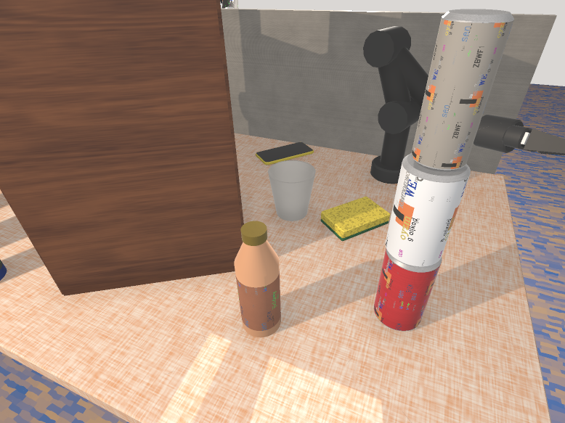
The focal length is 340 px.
How far away does the cup near <291, 193> sit from the point where this was shot? A rough figure will do.
Close to 626 mm.

Is the sponge near <354, 218> in excess of 300 mm from the lens? True or false?
true

How far back from the lens is the bottle near <258, 281>? A rough figure will do.
Depth: 400 mm.

Which of the phone near <284, 153> and point <439, 344> is the camera farther from?
Looks like the phone near <284, 153>.

How much distance separates the camera from point <392, 53>? A rough figure will do.
Estimated at 650 mm.

Need depth of point <404, 49> from the camera. A rough figure will do.
Roughly 671 mm from the viewpoint.

